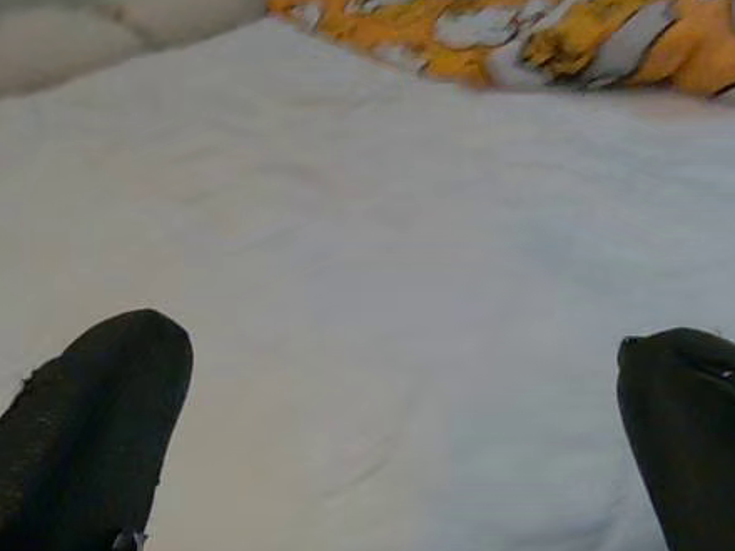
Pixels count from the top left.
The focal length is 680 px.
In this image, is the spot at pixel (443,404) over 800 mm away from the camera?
no
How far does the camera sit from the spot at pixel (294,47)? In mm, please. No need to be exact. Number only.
1065
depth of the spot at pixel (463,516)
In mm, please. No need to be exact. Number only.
352
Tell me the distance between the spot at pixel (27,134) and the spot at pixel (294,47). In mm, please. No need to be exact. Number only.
411
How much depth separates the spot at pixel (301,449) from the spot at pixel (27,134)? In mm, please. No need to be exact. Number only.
547
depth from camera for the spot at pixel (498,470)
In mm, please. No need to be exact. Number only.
368
